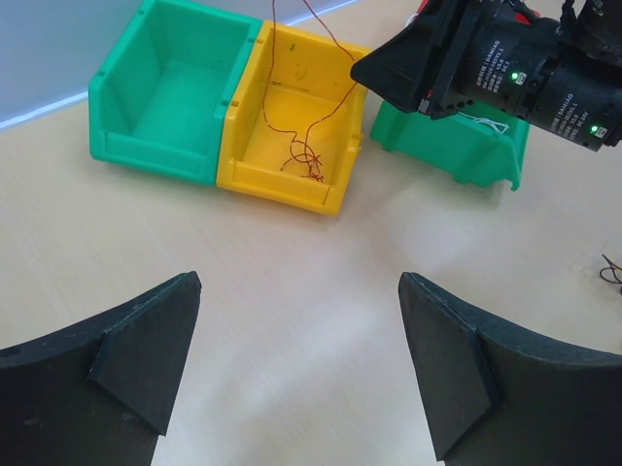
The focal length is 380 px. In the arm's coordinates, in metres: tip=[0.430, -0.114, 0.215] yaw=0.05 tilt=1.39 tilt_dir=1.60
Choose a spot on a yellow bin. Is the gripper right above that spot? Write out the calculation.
Yellow bin: at (309, 83)
Spot straight below the gripper: (281, 368)
Gap right in the picture ≈ 0.020 m
Gap up in the picture ≈ 0.313 m
Picture right, in the arm's axes = (cos(yaw), sin(yaw)) = (cos(0.05), sin(0.05)) = (0.999, 0.050)
Picture up, in the arm's axes = (-sin(yaw), cos(yaw)) = (-0.050, 0.999)
Move = gap right * picture right + gap up * picture up = 0.020 * (0.999, 0.050) + 0.313 * (-0.050, 0.999) = (0.004, 0.314) m
New position = tip + move = (0.430, -0.114) + (0.004, 0.314) = (0.434, 0.200) m
Distance to move = sqrt(0.004^2 + 0.314^2) = 0.314 m
Lined up (within 0.02 m)? 0.314 >= 0.02, so no
